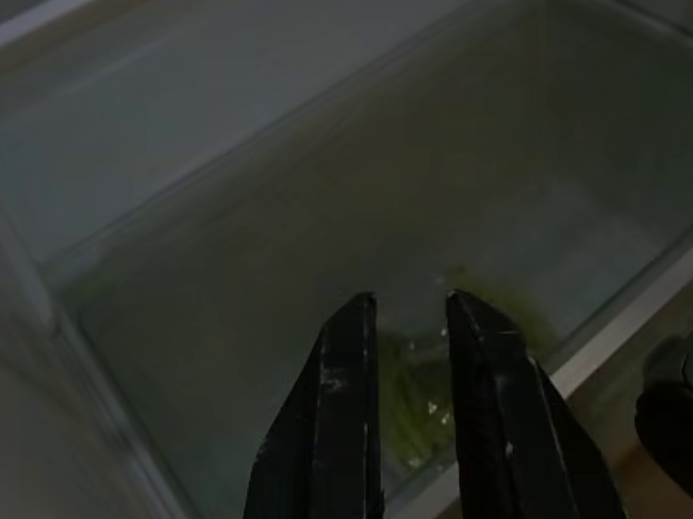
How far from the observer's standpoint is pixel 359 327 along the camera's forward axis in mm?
92

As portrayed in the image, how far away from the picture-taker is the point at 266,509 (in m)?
0.068

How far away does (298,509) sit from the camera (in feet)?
0.223

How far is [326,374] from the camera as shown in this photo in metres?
0.081

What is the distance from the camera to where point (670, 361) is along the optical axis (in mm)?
339

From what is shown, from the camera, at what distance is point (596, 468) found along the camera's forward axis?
7.0 cm

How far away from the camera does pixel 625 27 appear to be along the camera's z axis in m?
0.468

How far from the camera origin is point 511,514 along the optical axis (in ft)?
0.220

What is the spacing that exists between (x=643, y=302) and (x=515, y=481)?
0.317 metres

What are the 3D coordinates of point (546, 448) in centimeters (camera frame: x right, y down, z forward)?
(2.2, 2.0, 7.1)

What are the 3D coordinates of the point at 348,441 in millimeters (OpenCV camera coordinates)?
(0, 20, 73)

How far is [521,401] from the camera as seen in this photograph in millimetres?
77

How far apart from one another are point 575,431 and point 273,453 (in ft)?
0.112

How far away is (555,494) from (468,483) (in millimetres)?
15

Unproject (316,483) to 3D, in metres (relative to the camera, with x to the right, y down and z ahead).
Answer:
(-0.003, 0.023, 0.069)
